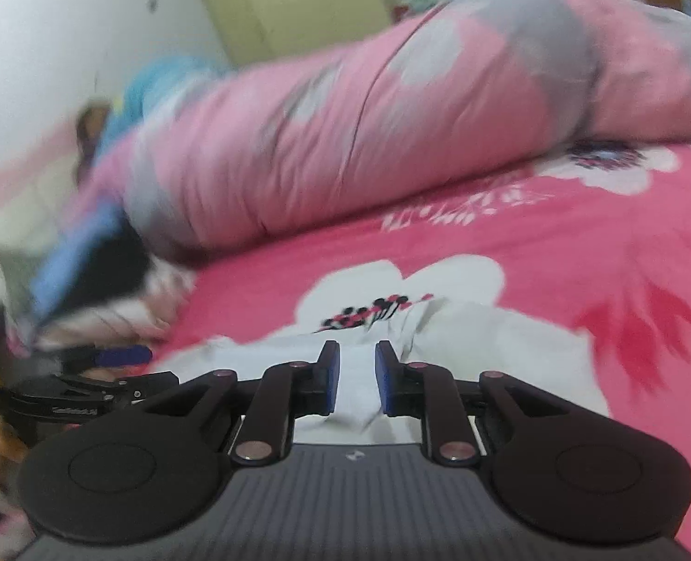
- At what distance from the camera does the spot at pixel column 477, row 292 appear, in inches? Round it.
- about 11 in
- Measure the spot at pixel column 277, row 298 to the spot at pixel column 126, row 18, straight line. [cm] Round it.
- about 195 cm
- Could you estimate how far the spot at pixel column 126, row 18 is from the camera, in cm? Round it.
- about 115 cm
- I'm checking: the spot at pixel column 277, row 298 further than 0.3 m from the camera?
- yes
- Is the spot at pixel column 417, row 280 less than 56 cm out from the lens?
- yes
